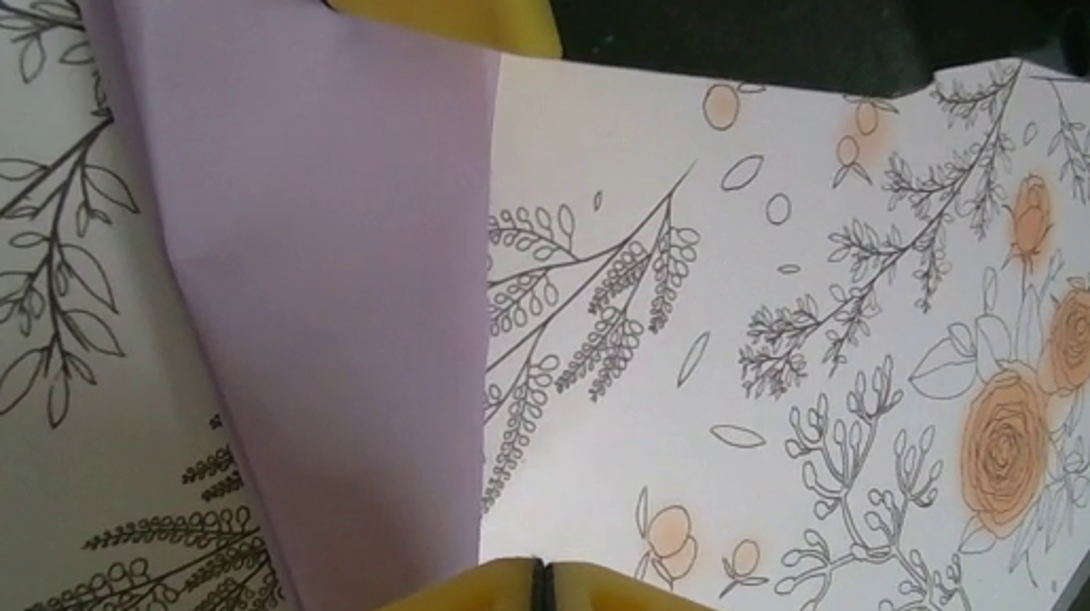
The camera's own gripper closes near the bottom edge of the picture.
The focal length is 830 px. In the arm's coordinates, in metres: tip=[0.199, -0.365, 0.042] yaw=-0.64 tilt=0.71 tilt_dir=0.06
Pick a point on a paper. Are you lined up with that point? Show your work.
Paper: at (316, 138)
Spot straight below the gripper: (437, 539)
Offset right in the image ≈ -0.018 m
Offset up in the image ≈ 0.054 m
Image right, in the arm's axes = (cos(yaw), sin(yaw)) = (cos(-0.64), sin(-0.64)) = (0.802, -0.597)
Image up, in the arm's axes = (-sin(yaw), cos(yaw)) = (0.597, 0.802)
Move = offset right × image right + offset up × image up = -0.018 × (0.802, -0.597) + 0.054 × (0.597, 0.802) = (0.018, 0.054) m
New position = tip + move = (0.199, -0.365) + (0.018, 0.054) = (0.217, -0.311) m
Distance to move = √(0.018² + 0.054²) = 0.057 m
Lined up (within 0.02 m)? 0.057 ≥ 0.02, so no
